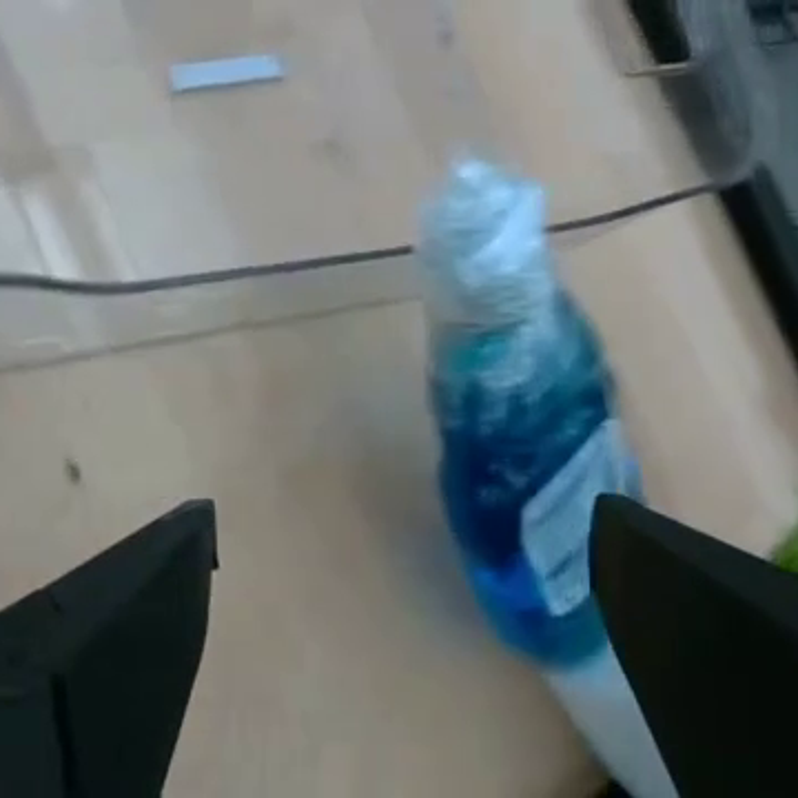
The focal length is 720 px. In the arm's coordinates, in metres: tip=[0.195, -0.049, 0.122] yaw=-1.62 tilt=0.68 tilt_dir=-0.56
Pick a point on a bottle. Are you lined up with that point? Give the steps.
Bottle: pixel (513, 475)
Going straight down, the gripper lands at: (202, 546)
Offset right in the picture ≈ 0.063 m
Offset up in the picture ≈ 0.017 m
Picture right, in the arm's axes = (cos(yaw), sin(yaw)) = (cos(-1.62), sin(-1.62)) = (-0.049, -0.999)
Picture up, in the arm's axes = (-sin(yaw), cos(yaw)) = (0.999, -0.049)
Move = offset right × picture right + offset up × picture up = 0.063 × (-0.049, -0.999) + 0.017 × (0.999, -0.049) = (0.014, -0.064) m
Target = tip + move = (0.195, -0.049) + (0.014, -0.064) = (0.209, -0.113) m
Length of the move = √(0.014² + (-0.064)²) = 0.066 m
Lined up (within 0.02 m)? 0.066 ≥ 0.02, so no
